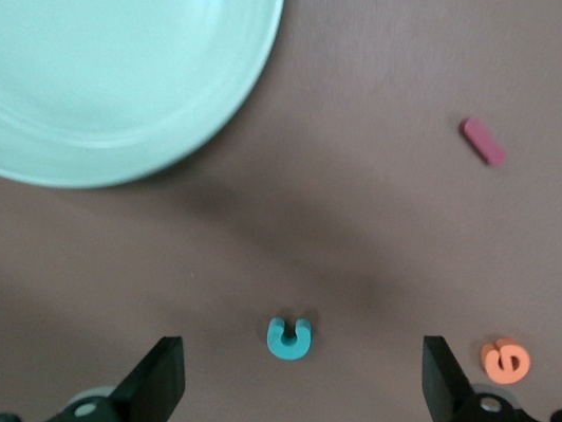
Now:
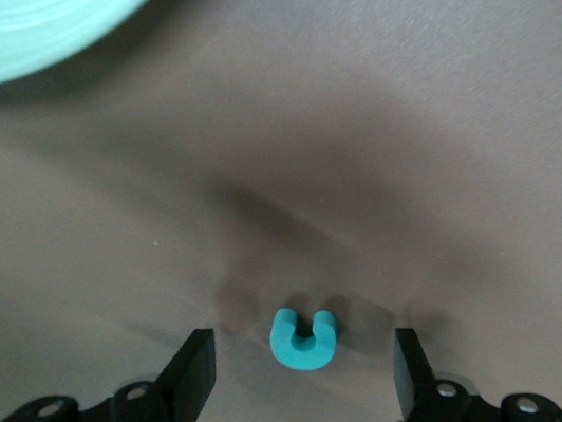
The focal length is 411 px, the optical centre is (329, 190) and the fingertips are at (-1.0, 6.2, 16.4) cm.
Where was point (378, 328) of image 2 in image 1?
[339, 329]
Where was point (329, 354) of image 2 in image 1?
[306, 348]
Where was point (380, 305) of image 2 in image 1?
[340, 313]
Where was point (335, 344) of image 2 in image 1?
[310, 340]
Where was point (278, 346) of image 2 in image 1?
[272, 343]
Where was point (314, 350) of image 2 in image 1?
[296, 345]
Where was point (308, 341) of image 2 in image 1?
[292, 339]
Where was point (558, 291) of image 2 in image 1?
[454, 304]
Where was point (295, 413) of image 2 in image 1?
[282, 391]
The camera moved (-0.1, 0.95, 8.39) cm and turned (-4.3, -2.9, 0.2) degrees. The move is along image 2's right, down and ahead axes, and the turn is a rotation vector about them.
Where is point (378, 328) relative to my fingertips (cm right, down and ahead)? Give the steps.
Match in image 1: (339, 329)
Lens distortion: small
Without the rotation = (339, 329) rotated by (4.3, 2.9, -0.2) degrees = (360, 296)
Parallax in y = 296 - 328 = -32 px
Pixels from centre = 296 - 190 = 106 px
Depth = (focal length * move down - pixels from centre * move ahead) / parallax = (411 * 0.95 - 106 * 8.39) / (-32) = (390.45 - 889.34) / (-32) = -498.89 / (-32) = 15.6 cm
Right of the camera = (x - centre x) * depth / focal length = (378 - 329) * 15.6 / 411 = 1.9 cm
Down from the camera = (y - centre y) * depth / focal length = (328 - 190) * 15.6 / 411 = 5.2 cm
Offset = (right, down, depth) - fingertips = (1.9, 5.2, 15.6) - (-1.0, 6.2, 16.4) = (2.9, -1.0, -0.8) cm
If I closed now, would that point be between the fingertips? maybe
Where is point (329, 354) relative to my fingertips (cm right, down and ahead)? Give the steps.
Match in image 1: (306, 348)
Lens distortion: small
Without the rotation = (306, 348) rotated by (4.3, 2.9, -0.2) degrees = (328, 313)
Parallax in y = 313 - 354 = -41 px
Pixels from centre = 313 - 190 = 123 px
Depth = (focal length * move down - pixels from centre * move ahead) / parallax = (411 * 0.95 - 123 * 8.39) / (-41) = (390.45 - 1031.97) / (-41) = -641.52 / (-41) = 15.6 cm
Right of the camera = (x - centre x) * depth / focal length = (329 - 329) * 15.6 / 411 = 0.0 cm
Down from the camera = (y - centre y) * depth / focal length = (354 - 190) * 15.6 / 411 = 6.2 cm
Offset = (right, down, depth) - fingertips = (0.0, 6.2, 15.6) - (-1.0, 6.2, 16.4) = (1.0, 0.0, -0.8) cm
If I closed now, would that point be between the fingertips? yes
